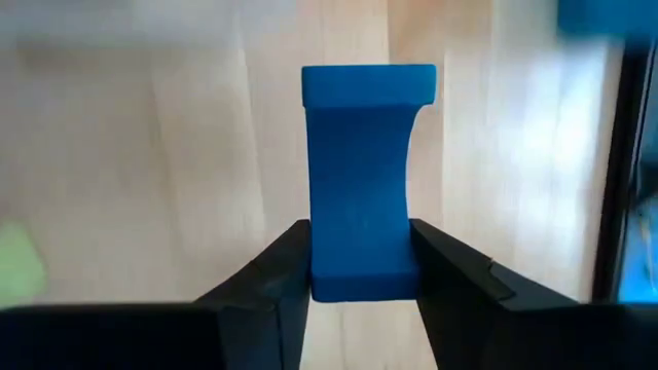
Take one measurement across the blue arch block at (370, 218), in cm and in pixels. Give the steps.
Physical span ~ 5.9 cm
Endpoints: (369, 66), (372, 301)
Span in pixels = sqrt((372 - 369)**2 + (301 - 66)**2) = 235 px
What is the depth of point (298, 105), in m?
0.195
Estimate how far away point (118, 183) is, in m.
0.162
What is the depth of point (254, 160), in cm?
19.0
